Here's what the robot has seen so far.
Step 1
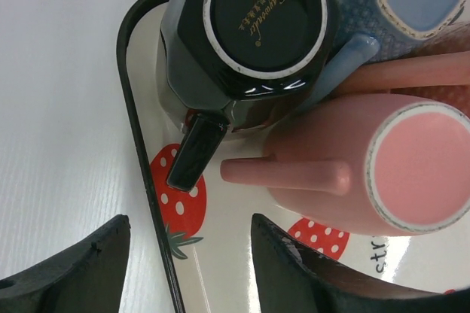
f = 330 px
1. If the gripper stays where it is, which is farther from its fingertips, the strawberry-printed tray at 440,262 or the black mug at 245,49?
The strawberry-printed tray
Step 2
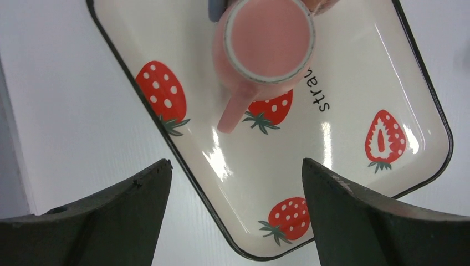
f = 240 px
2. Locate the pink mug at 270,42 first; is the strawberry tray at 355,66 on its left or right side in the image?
Right
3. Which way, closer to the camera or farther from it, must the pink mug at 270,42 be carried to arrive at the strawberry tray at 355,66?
Farther
